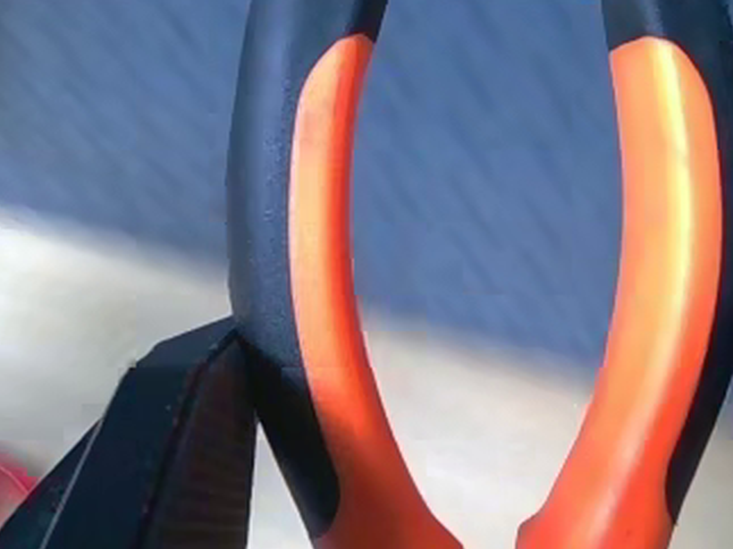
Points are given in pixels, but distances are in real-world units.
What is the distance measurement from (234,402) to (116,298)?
0.30 m

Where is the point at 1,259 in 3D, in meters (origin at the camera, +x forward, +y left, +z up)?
(0.398, 0.159, 0.007)

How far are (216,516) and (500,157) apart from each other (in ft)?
0.66

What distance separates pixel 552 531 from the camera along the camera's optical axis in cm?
8.4

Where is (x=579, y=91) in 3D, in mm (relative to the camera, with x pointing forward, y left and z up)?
(236, -57, 49)

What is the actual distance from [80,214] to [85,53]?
0.330ft

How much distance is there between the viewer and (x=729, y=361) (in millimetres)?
85

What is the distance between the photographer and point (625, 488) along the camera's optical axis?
8.1 cm

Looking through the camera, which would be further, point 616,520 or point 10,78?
point 10,78

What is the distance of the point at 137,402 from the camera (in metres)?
0.08

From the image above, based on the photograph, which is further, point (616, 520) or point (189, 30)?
point (189, 30)

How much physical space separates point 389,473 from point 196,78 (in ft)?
0.74

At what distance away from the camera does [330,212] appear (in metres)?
0.09

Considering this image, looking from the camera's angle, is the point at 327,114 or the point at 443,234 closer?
the point at 327,114

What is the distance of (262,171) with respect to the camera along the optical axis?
8.8cm

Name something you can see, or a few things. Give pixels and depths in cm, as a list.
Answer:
- small pliers (656, 259): 8.4 cm

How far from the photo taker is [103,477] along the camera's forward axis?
0.230ft

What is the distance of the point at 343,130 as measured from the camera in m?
0.09
